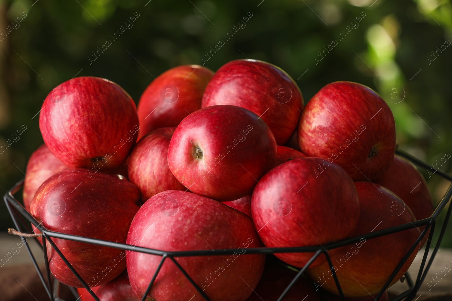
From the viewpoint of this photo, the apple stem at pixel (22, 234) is 0.315m away.
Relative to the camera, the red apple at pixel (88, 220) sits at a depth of 0.313m.
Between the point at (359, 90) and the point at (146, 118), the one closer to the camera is the point at (359, 90).
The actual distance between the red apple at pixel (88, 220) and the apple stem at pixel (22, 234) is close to 0.044m.
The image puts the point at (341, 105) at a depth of 0.338m.
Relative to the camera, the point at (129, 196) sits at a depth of 0.340m.
